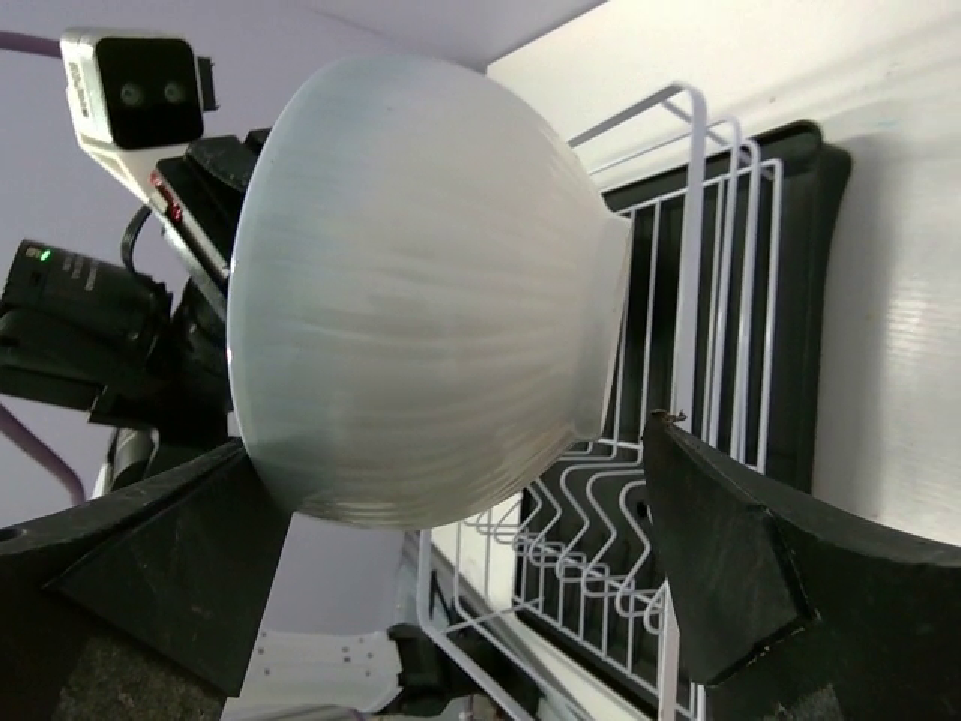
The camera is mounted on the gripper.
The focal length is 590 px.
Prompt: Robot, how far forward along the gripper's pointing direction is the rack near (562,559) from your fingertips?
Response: The rack near (562,559) is 11.5 centimetres ahead.

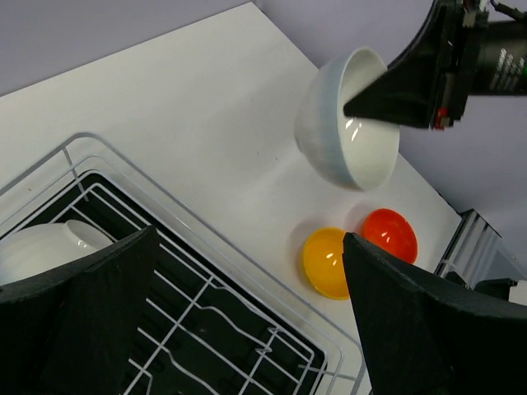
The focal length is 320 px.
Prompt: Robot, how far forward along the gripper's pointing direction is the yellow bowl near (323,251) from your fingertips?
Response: The yellow bowl near (323,251) is 18.8 centimetres ahead.

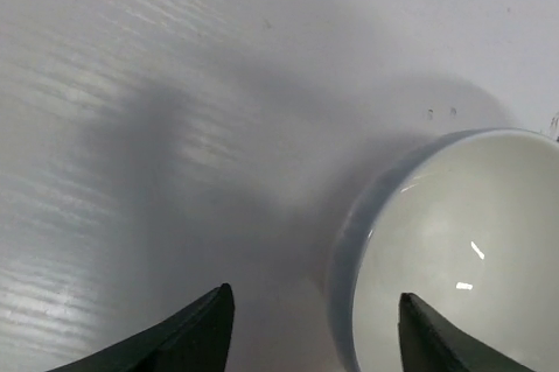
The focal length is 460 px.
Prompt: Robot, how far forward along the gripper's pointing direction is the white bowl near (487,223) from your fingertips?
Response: The white bowl near (487,223) is 6.3 centimetres ahead.

